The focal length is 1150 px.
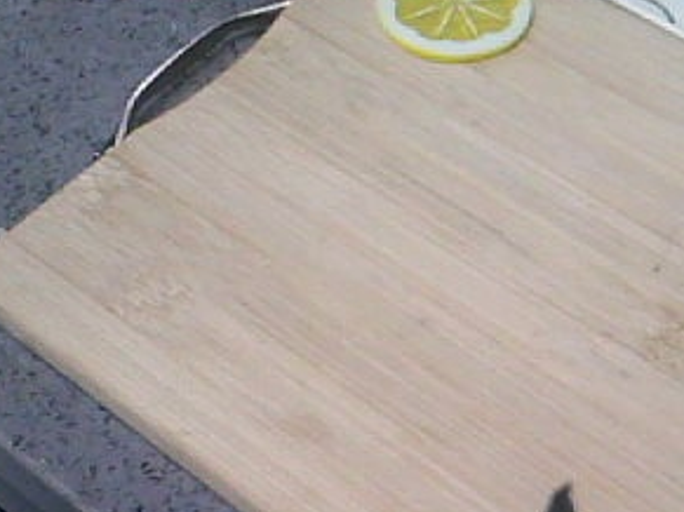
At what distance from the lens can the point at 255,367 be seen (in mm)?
347

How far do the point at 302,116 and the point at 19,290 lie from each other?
11.3 cm

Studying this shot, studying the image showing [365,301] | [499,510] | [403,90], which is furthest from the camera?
[403,90]

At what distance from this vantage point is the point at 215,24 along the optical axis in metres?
0.45

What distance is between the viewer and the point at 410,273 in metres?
0.37

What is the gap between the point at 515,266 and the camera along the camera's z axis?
1.212ft

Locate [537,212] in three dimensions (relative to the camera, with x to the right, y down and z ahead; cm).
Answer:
(6.5, -1.4, 38.2)

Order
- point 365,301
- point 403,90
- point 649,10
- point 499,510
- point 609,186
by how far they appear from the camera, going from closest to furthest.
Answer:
point 499,510 < point 365,301 < point 609,186 < point 403,90 < point 649,10

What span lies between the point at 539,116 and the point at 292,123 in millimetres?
87

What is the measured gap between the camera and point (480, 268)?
369 millimetres

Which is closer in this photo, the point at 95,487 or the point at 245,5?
the point at 95,487

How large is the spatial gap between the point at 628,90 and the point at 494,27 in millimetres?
54

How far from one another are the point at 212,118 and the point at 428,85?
0.255ft

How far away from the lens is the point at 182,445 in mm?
335

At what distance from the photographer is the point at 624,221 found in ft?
1.25

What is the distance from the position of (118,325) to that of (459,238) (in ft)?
0.37

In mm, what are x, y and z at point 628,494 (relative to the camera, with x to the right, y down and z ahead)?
(81, 67, 323)

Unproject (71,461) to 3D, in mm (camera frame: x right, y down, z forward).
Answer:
(-80, 61, 344)

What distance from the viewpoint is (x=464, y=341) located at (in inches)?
13.88

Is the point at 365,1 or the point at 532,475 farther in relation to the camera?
the point at 365,1

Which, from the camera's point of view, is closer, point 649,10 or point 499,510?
point 499,510

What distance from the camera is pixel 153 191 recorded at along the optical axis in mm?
386

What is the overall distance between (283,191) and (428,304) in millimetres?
65
